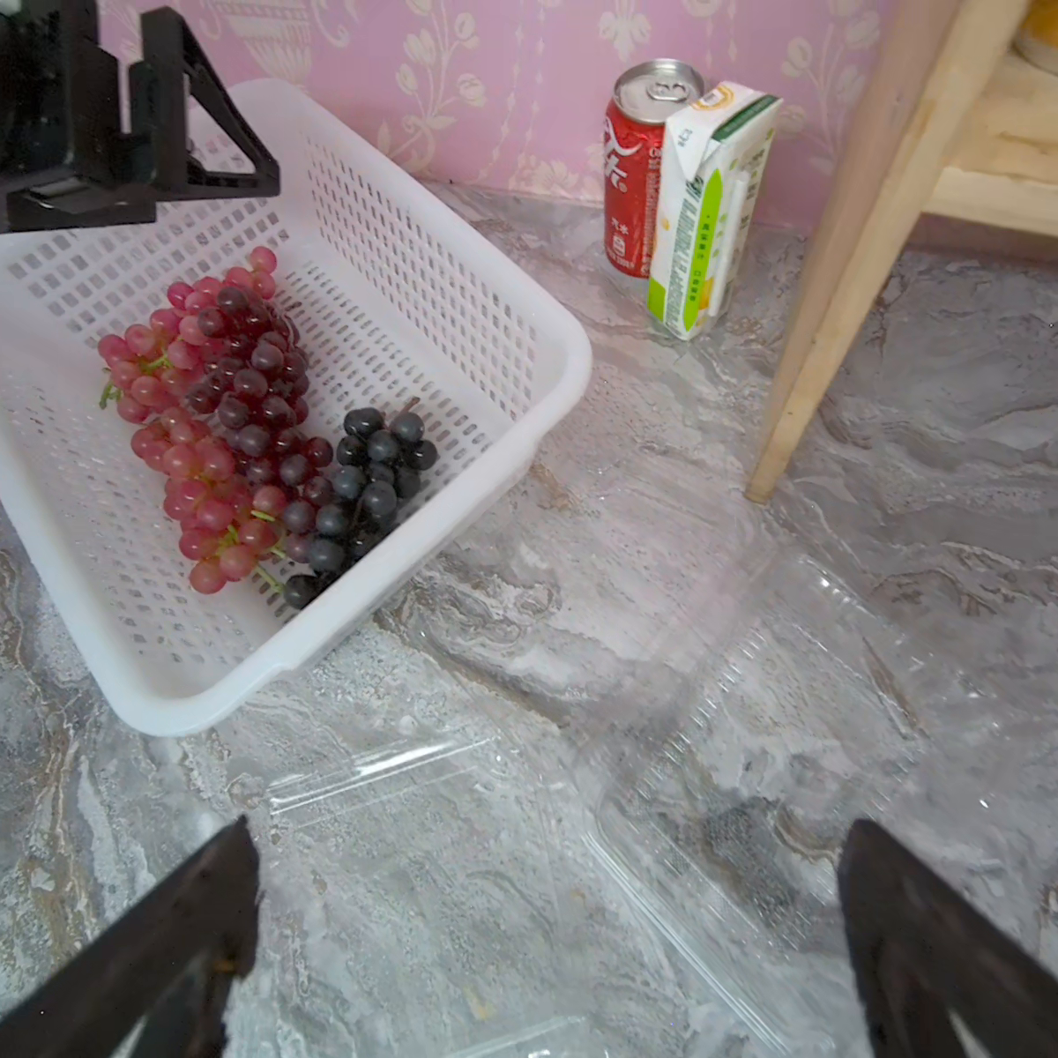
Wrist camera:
Prompt: What's the depth of the small carton in this frame? No need to be exact.
Response: Approx. 29 centimeters

Prompt: Would you mind estimating how wide the small carton is? No need to be exact.
Response: Approx. 5 centimeters

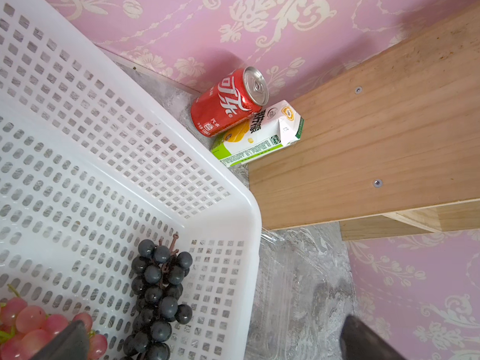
Prompt: What's the depth of the red cola can in this frame? No need to be exact.
Response: Approx. 35 centimeters

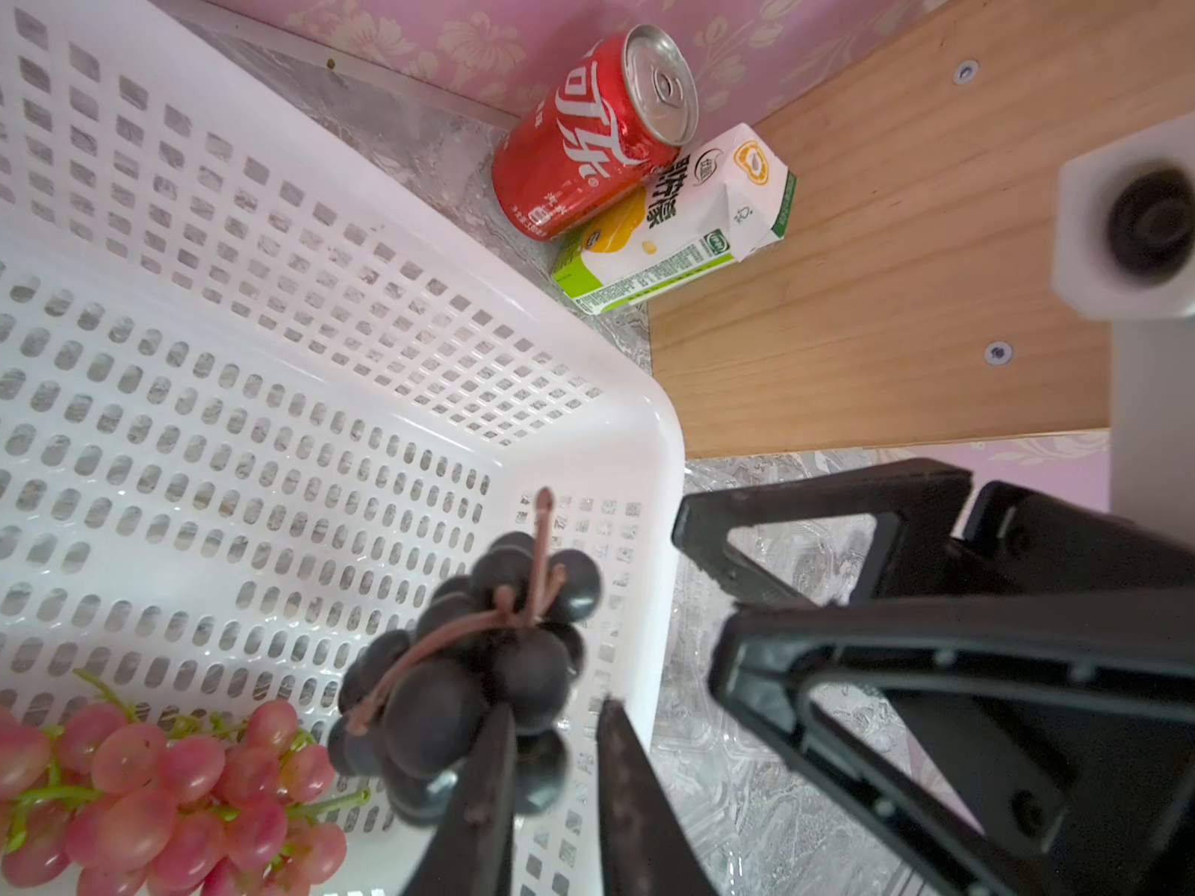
Prompt: What's the depth of the red cola can in this frame? No need to be exact.
Response: Approx. 24 centimeters

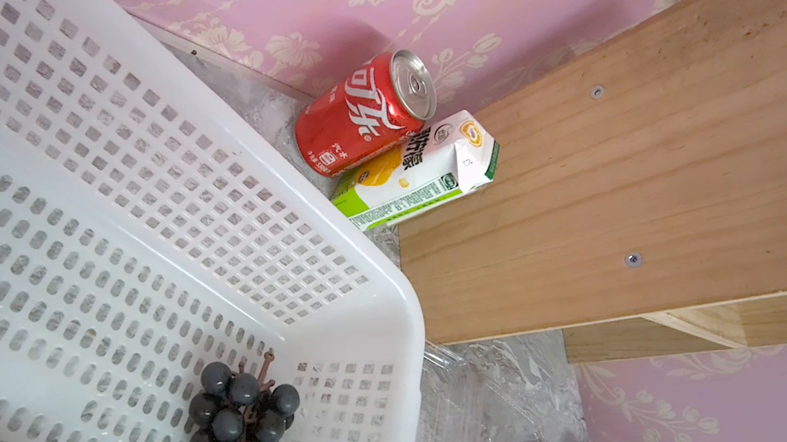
Prompt: What's the depth of the red cola can in this frame? No need to be exact.
Response: Approx. 35 centimeters

